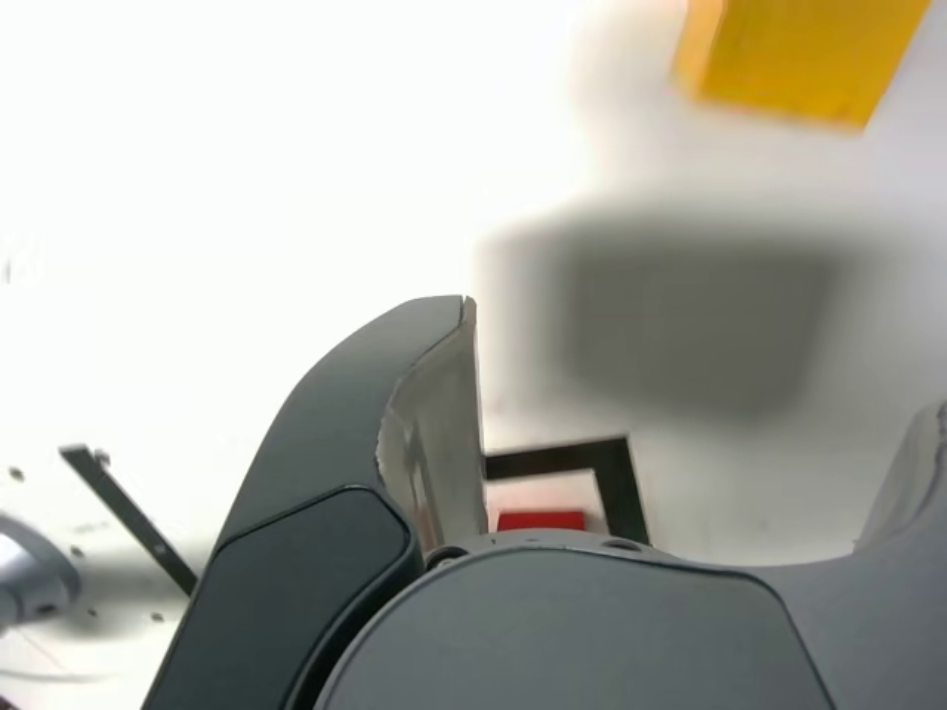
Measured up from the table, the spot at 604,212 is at 0 millimeters.
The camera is 190 millimeters above the table.
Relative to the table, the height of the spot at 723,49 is 40 millimeters.
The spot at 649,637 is 159 millimeters above the table.
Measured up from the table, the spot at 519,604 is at 157 millimeters.
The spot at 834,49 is 40 millimeters above the table.
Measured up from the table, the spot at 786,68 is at 40 millimeters.
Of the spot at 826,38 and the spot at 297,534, the spot at 826,38 is lower.
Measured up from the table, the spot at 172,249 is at 0 millimeters.
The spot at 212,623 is 159 millimeters above the table.
